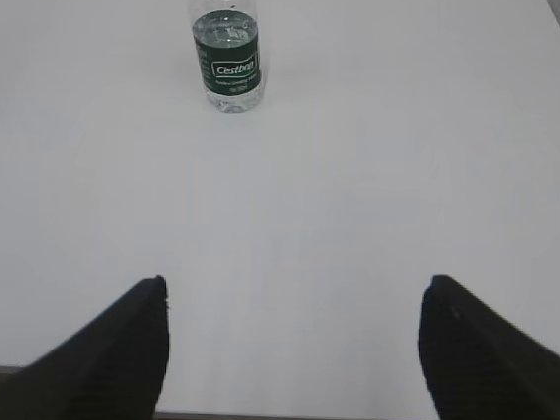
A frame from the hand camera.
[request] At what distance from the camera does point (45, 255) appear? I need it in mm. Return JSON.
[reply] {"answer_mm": 393}
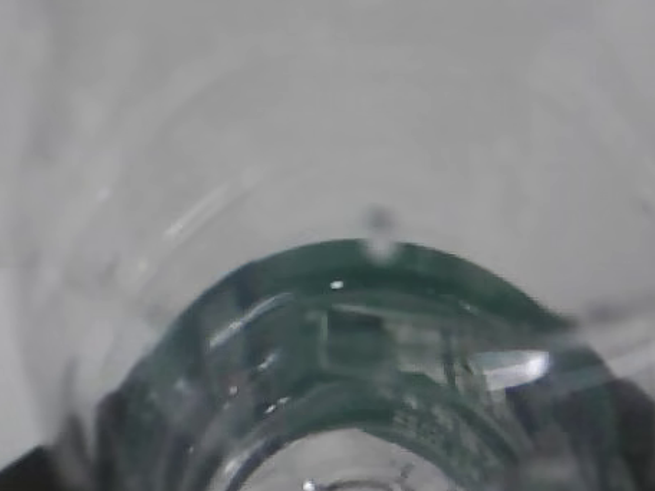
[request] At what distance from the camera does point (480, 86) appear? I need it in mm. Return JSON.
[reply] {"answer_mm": 381}
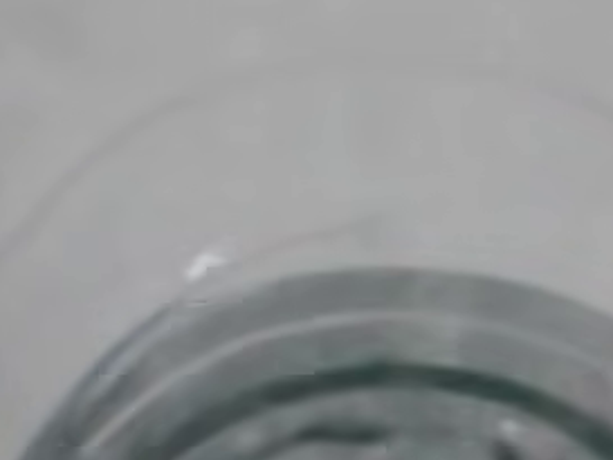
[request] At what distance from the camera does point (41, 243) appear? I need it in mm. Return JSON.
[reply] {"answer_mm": 258}
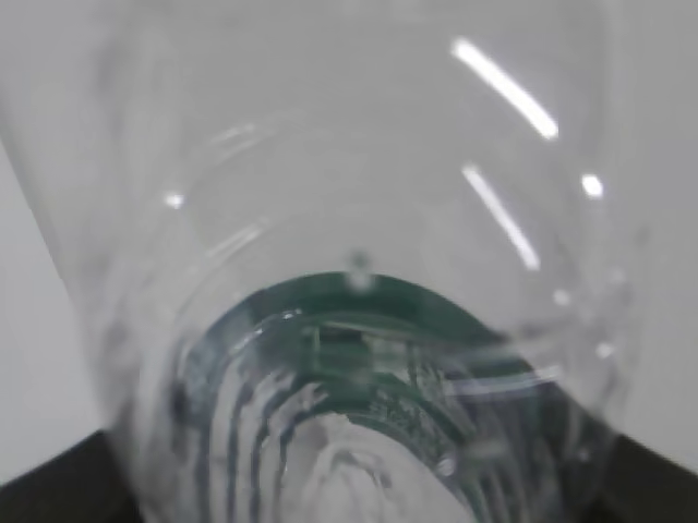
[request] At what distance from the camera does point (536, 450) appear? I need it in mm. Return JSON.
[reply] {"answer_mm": 82}
